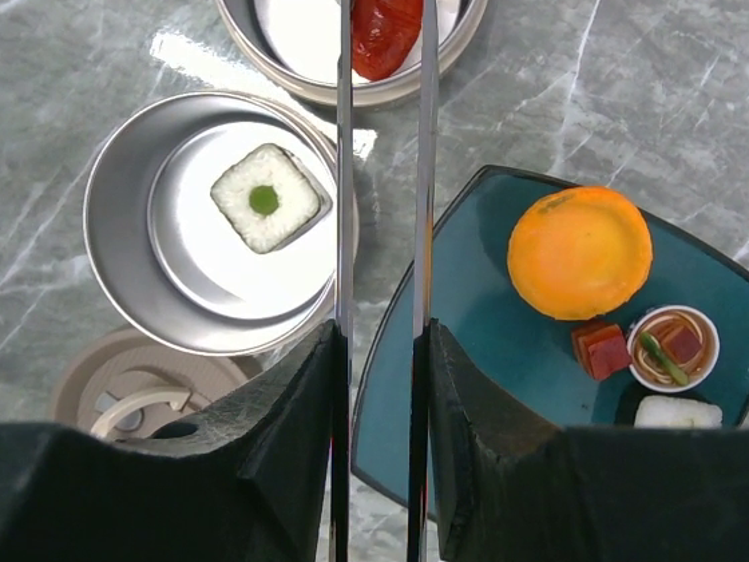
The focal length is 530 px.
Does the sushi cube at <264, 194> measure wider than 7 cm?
no
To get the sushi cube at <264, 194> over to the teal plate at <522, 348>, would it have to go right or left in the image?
right
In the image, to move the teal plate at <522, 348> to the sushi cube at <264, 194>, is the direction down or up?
up
